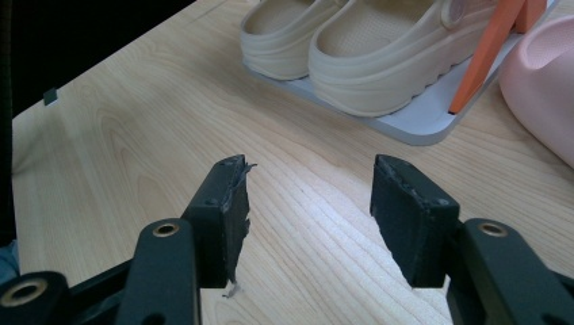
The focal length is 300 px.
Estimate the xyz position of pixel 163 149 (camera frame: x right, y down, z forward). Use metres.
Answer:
(-0.128, -0.013, 0.304)

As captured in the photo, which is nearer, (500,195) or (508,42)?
(500,195)

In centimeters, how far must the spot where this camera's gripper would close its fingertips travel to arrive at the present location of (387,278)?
9.9

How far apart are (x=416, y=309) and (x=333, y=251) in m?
0.056

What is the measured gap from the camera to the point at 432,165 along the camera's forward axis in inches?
8.15

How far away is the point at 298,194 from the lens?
0.736 ft

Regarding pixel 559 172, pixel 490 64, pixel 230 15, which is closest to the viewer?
pixel 559 172

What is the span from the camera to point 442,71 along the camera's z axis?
23.3 cm

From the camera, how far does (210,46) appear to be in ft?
1.357

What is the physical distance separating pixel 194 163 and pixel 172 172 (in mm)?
23

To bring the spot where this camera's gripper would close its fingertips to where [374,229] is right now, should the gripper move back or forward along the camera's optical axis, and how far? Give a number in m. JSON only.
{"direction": "forward", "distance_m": 0.079}

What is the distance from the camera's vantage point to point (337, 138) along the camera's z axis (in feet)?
0.809

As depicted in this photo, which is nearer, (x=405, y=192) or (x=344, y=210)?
(x=405, y=192)

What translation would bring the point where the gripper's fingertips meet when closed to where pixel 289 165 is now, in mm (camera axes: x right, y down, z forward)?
(-7, -3, 132)

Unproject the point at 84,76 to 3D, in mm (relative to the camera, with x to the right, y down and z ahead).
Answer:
(-329, -140, 476)

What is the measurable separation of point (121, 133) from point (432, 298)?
1.147 feet

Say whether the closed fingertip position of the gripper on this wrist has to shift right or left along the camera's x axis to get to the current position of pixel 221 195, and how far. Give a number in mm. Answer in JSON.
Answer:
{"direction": "left", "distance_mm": 26}

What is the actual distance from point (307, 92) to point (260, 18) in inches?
3.75

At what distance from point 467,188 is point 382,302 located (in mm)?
92

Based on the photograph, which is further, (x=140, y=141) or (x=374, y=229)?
(x=140, y=141)

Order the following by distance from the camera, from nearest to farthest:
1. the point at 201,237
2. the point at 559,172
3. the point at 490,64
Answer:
1. the point at 201,237
2. the point at 559,172
3. the point at 490,64

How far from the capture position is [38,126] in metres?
0.417

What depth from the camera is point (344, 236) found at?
0.194 metres

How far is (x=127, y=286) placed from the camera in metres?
0.053

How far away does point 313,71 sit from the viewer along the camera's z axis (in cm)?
22.7

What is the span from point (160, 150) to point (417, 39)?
25.4 cm

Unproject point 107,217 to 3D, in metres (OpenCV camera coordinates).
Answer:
(-0.164, 0.051, 0.268)
